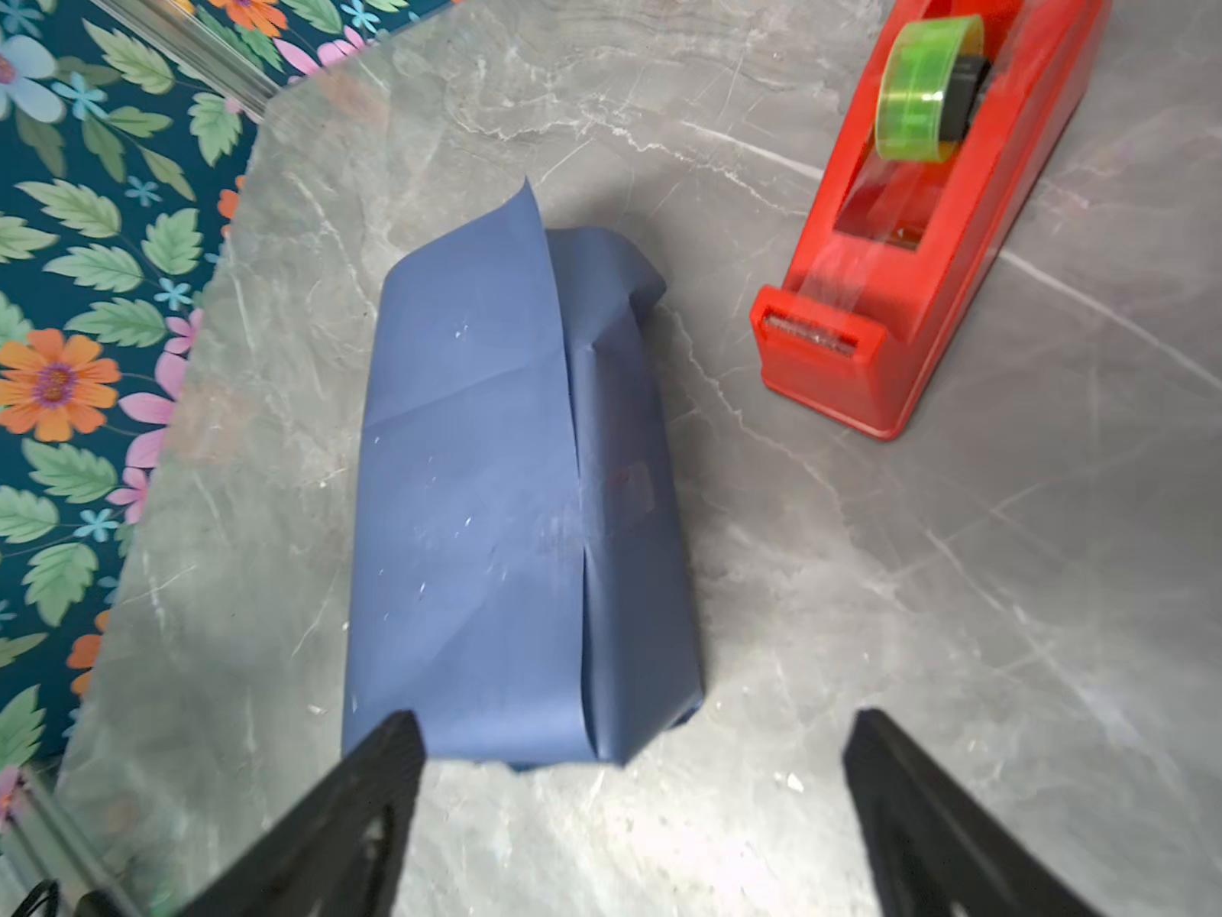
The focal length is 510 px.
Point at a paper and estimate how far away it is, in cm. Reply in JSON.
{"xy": [523, 632], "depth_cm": 17.2}
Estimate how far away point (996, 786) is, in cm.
17.0
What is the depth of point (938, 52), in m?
0.155
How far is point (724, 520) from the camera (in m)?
0.233
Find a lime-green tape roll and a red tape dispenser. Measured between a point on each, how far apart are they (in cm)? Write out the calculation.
Lime-green tape roll: at (930, 46), depth ≈ 15.6 cm
Red tape dispenser: at (971, 87), depth ≈ 15.3 cm
Offset across the image ≈ 1.7 cm
Depth offset = 15.6 - 15.3 = 0.3 cm
Total distance = √(offset across the image² + depth offset²) = √(1.7² + 0.3²) = 1.7 cm
